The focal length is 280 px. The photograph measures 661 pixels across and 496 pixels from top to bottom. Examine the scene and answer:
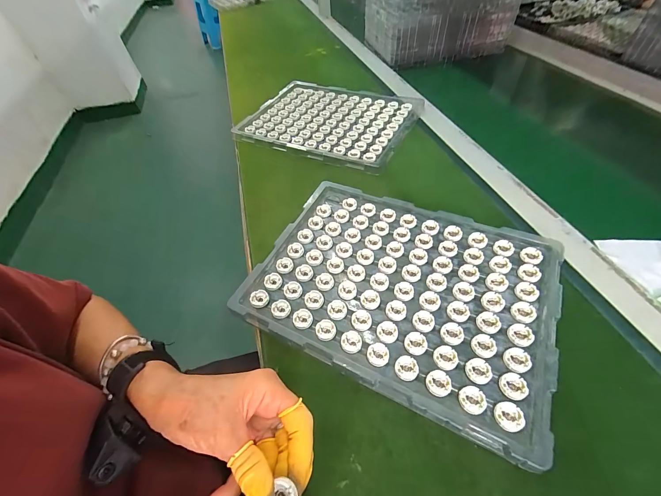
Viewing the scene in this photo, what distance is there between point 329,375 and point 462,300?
0.17m

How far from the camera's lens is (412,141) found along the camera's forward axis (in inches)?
21.14

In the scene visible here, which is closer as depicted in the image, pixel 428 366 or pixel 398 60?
pixel 428 366

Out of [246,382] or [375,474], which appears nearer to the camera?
[246,382]

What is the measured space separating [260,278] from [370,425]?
0.21 m

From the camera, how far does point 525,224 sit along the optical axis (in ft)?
1.32

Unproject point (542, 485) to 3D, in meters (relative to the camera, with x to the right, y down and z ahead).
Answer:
(0.174, 0.195, 0.231)

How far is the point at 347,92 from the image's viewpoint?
0.67 meters

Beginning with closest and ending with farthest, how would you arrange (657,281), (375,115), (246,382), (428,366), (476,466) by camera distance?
(246,382) → (476,466) → (428,366) → (657,281) → (375,115)

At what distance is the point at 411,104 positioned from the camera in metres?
0.61

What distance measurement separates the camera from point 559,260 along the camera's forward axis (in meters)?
0.34

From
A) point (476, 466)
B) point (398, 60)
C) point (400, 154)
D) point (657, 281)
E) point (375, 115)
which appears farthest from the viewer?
point (398, 60)

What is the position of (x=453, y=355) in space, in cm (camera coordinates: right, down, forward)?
(12.7, 11.1, 29.0)

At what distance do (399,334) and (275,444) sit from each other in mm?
162

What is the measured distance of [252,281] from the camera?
0.37 m

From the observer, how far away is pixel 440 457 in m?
0.25

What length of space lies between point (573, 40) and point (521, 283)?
970 mm

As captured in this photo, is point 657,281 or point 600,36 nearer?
point 657,281

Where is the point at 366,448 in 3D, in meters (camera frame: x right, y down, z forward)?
(0.034, 0.185, 0.259)

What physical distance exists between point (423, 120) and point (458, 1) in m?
0.39

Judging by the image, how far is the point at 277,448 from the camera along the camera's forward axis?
8.62 inches

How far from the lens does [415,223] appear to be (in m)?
0.41

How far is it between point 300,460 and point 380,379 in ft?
0.36
